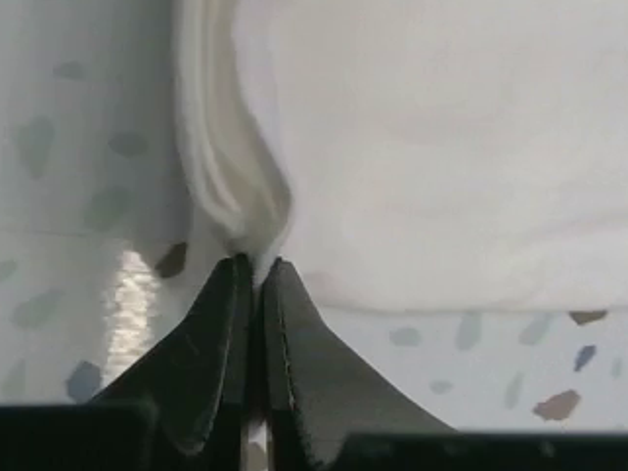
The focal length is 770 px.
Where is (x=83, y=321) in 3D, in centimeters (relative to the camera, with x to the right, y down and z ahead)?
(-6.9, 2.6, 22.7)

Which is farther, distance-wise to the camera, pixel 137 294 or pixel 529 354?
pixel 529 354

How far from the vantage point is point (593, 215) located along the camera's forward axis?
11.40 inches

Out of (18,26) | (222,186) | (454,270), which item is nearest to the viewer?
(222,186)

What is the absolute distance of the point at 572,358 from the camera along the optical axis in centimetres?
30.3

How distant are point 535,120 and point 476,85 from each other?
28 millimetres

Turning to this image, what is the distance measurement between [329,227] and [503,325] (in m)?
0.08

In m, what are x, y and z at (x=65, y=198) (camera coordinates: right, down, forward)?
(-0.071, -0.011, 0.216)

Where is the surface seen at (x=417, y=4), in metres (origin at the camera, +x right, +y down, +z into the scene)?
(0.033, -0.073, 0.243)

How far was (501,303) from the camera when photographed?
283 millimetres

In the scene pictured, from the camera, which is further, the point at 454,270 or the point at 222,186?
the point at 454,270

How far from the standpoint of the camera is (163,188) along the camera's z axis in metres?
0.23

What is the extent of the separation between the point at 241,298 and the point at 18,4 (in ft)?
0.41

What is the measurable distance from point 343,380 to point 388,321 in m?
0.18

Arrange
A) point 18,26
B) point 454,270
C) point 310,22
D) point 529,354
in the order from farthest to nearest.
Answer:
1. point 529,354
2. point 454,270
3. point 310,22
4. point 18,26

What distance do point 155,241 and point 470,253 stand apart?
0.11m

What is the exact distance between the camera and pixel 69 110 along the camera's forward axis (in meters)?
0.21

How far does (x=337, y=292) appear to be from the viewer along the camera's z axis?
0.26m

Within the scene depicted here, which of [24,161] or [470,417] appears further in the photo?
[470,417]

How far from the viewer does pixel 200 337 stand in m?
0.10

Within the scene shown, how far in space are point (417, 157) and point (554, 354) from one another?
0.10 m

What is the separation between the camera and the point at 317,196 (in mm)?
245

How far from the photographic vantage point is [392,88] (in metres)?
0.25
